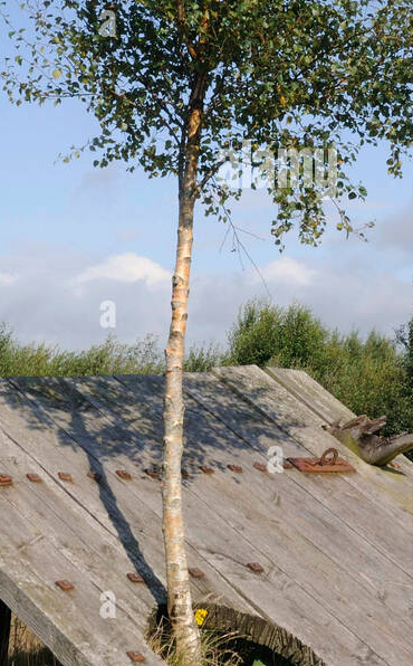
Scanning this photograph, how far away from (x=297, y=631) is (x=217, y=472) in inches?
82.9

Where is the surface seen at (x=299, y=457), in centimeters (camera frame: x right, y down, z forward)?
(85, 112, 1089)

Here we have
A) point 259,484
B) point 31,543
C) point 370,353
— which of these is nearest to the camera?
point 31,543

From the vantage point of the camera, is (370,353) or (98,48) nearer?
(98,48)

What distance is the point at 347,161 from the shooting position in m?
8.93

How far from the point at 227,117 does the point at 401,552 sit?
3.93 m

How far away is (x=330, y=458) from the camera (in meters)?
10.9

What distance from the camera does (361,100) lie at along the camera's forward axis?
350 inches

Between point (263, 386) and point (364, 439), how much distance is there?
3.88 feet

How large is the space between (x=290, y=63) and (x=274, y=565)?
3.73m

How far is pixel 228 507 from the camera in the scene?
379 inches

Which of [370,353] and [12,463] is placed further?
[370,353]

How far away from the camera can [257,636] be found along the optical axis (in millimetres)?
8362

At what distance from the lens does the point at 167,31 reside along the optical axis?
8668mm

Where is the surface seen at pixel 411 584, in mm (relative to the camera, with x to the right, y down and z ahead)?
(1636, 1996, 9608)

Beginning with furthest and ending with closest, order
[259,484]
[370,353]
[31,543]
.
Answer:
[370,353], [259,484], [31,543]

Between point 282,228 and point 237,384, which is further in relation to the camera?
point 237,384

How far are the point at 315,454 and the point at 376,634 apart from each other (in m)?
2.55

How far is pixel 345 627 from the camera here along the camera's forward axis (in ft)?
28.4

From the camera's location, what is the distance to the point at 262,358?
3223 centimetres

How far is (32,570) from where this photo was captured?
7.88m

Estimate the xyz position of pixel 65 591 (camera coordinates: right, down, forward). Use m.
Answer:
(-0.90, 1.64, 7.88)

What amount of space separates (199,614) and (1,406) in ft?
7.87
